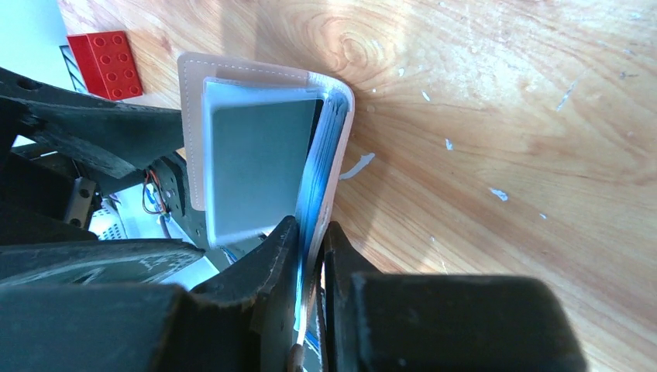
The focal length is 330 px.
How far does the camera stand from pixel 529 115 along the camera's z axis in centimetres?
10.7

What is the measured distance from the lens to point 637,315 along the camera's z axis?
107mm

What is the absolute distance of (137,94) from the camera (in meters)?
0.35

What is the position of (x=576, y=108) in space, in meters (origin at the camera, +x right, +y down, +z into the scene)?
(0.074, -0.022, 0.097)

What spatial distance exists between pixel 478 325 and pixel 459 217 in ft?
0.38

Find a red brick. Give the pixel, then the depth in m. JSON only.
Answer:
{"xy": [104, 63], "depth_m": 0.321}

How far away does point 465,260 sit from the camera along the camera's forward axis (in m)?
0.15

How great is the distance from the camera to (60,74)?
1.878ft

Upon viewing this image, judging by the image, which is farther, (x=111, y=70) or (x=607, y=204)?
(x=111, y=70)

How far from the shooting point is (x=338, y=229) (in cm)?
13.4

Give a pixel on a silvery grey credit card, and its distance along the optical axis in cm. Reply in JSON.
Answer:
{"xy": [256, 163], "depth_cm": 15.6}

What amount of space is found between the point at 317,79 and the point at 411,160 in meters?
0.06

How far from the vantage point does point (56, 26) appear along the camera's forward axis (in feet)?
1.75

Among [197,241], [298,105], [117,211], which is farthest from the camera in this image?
[117,211]

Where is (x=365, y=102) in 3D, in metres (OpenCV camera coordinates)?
(0.018, -0.037, 0.152)

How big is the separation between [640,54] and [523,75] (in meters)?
0.03

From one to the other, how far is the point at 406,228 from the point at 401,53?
8.1cm

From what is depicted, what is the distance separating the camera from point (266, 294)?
73 millimetres

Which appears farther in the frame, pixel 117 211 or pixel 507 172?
pixel 117 211
